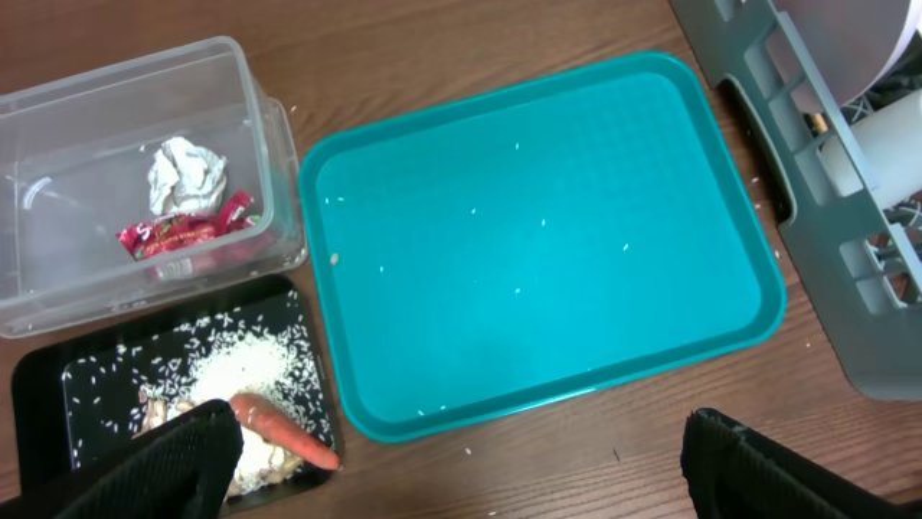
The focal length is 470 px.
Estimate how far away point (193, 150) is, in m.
0.431
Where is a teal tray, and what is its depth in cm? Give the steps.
Pixel: (533, 222)
Endpoints: (320, 301), (744, 186)
Apparent size = sqrt((744 - 320)**2 + (301 - 186)**2) = 439 px
Actual size ~ 41.3 cm
Depth = focal length * actual size / apparent size = 470 * 41.3 / 439 = 44.2 cm
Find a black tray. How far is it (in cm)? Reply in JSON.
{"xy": [68, 434], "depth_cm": 43.6}
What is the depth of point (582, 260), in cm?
44.5
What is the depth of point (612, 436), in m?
0.415
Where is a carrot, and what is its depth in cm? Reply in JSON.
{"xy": [257, 415], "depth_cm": 39.9}
